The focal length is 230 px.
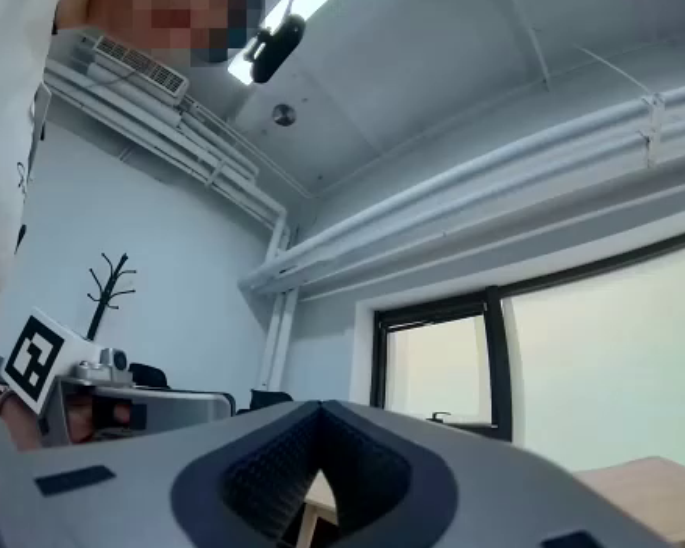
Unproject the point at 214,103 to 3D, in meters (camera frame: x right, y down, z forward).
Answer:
(-1.211, -1.685, 1.849)

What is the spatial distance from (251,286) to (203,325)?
59.9 centimetres

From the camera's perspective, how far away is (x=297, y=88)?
1.74m

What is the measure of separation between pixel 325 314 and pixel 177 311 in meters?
1.25

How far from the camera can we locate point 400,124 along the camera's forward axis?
1.96 metres

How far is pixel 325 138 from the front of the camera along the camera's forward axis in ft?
7.04

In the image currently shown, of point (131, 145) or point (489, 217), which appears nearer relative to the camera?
point (489, 217)

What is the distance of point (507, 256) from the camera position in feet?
3.92

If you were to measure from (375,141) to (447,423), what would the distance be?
2410 mm

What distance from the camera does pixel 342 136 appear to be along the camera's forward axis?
212.4 cm

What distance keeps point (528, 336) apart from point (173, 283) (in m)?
2.60

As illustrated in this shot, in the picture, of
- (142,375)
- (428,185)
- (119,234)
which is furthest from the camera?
(119,234)

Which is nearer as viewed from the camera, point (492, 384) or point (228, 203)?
point (492, 384)

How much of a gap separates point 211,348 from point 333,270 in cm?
124.4

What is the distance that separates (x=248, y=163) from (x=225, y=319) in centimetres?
149.1

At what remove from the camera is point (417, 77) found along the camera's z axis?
1599 mm

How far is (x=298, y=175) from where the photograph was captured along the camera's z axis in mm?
2554

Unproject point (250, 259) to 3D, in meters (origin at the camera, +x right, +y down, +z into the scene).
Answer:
(-0.959, -0.154, 2.355)

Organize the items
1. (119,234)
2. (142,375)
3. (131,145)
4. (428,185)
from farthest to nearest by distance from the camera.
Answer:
1. (131,145)
2. (119,234)
3. (142,375)
4. (428,185)

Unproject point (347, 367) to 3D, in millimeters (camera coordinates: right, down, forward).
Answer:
(38, 660, 1587)

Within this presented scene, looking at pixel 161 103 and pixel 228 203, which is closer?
pixel 161 103

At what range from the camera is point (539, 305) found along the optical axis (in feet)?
4.07

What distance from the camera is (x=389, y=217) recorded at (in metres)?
1.25
